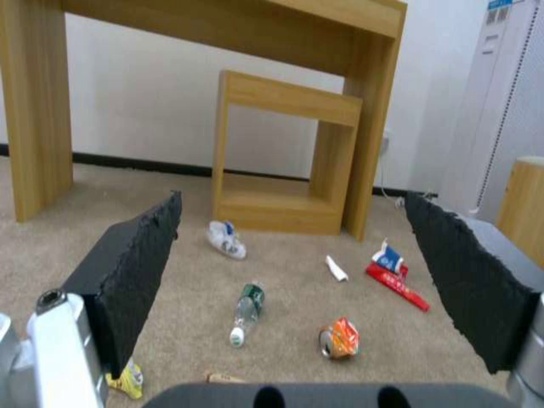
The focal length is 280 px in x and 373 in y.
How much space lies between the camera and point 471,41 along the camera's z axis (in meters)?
1.877

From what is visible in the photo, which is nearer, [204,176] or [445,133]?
[204,176]

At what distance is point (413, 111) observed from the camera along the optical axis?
191.2 cm

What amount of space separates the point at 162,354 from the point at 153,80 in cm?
125.0

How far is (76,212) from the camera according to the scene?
1.037 meters

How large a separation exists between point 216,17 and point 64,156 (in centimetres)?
80.6

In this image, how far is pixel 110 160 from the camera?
150.5 centimetres

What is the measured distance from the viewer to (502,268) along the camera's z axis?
0.078m

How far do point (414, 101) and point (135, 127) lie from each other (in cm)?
181.8

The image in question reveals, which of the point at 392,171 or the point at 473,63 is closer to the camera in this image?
the point at 473,63

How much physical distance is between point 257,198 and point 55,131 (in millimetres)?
844

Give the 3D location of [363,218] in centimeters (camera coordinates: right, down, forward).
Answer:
(41.1, 5.3, 124.6)

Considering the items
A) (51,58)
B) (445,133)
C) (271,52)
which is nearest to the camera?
(51,58)

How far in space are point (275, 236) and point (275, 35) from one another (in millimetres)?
704

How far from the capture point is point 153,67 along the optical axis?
147.8 cm

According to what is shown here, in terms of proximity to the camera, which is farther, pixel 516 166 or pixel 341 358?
pixel 516 166

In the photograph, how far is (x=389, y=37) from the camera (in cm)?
110.6

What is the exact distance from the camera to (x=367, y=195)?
1.227 metres

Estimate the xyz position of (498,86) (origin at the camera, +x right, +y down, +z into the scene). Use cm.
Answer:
(118.0, -45.7, 141.5)

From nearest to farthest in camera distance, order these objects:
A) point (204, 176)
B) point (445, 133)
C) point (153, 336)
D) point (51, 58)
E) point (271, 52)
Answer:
1. point (153, 336)
2. point (51, 58)
3. point (271, 52)
4. point (204, 176)
5. point (445, 133)

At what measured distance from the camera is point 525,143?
1.452 meters

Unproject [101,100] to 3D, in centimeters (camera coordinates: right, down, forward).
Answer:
(-93.1, -41.6, 144.9)

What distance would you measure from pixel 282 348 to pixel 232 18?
105.3 cm
